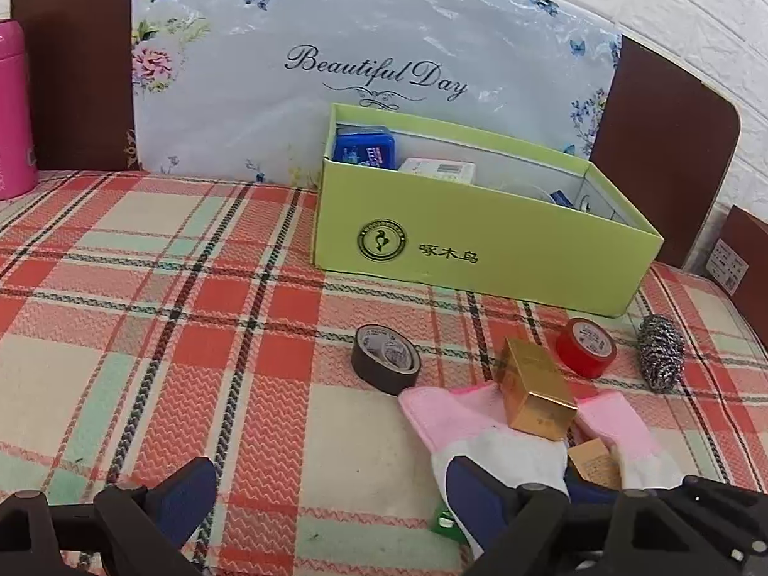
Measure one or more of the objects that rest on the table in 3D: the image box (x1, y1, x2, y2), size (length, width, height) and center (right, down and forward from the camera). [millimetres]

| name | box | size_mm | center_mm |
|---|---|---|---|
| black tape roll | [351, 324, 420, 395] | [44, 30, 18] | [1, 43, 273] |

